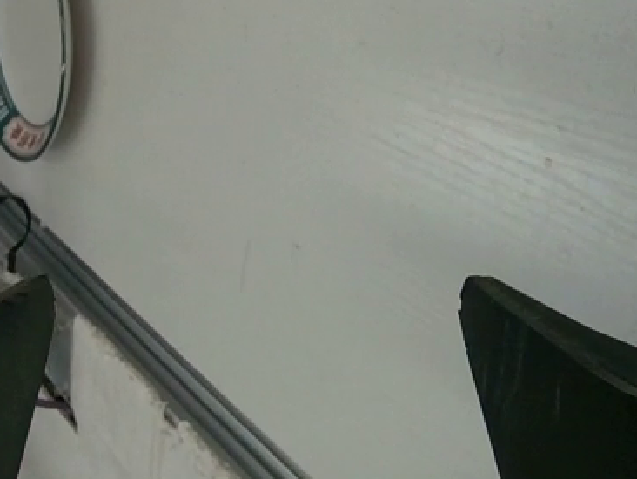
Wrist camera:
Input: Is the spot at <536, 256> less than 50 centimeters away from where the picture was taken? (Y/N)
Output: Y.
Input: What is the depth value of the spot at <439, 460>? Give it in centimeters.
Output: 29.1 centimeters.
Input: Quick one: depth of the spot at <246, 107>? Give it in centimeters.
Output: 34.1 centimeters.
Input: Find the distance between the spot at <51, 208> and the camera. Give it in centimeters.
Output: 54.5 centimeters.
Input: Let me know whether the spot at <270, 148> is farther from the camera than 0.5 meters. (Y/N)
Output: N.
